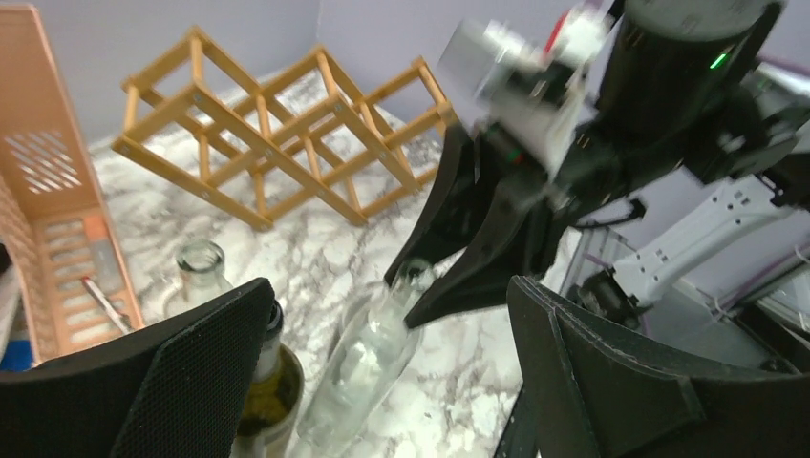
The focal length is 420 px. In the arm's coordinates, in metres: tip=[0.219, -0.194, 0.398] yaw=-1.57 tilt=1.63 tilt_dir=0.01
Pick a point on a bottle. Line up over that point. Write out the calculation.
Bottle: pixel (378, 343)
Where the gripper would land: below the image
Offset right in the image ≈ 0.026 m
Offset up in the image ≈ 0.050 m
Image right, in the arm's axes = (cos(yaw), sin(yaw)) = (cos(-1.57), sin(-1.57)) = (0.001, -1.000)
Image up, in the arm's axes = (-sin(yaw), cos(yaw)) = (1.000, 0.001)
Move = offset right × image right + offset up × image up = 0.026 × (0.001, -1.000) + 0.050 × (1.000, 0.001) = (0.050, -0.026) m
Target = tip + move = (0.219, -0.194) + (0.050, -0.026) = (0.269, -0.220) m
Length of the move = √(0.050² + (-0.026)²) = 0.056 m
Lined up to begin with (within 0.02 m)? 0.056 ≥ 0.02, so no
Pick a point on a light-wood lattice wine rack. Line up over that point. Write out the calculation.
Light-wood lattice wine rack: pixel (347, 110)
Where the gripper would land: below the image
Offset right in the image ≈ -0.021 m
Offset up in the image ≈ 0.364 m
Image right, in the arm's axes = (cos(yaw), sin(yaw)) = (cos(-1.57), sin(-1.57)) = (0.001, -1.000)
Image up, in the arm's axes = (-sin(yaw), cos(yaw)) = (1.000, 0.001)
Move = offset right × image right + offset up × image up = -0.021 × (0.001, -1.000) + 0.364 × (1.000, 0.001) = (0.364, 0.021) m
Target = tip + move = (0.219, -0.194) + (0.364, 0.021) = (0.583, -0.173) m
Length of the move = √(0.364² + 0.021²) = 0.365 m
Lined up to begin with (within 0.02 m)? 0.365 ≥ 0.02, so no
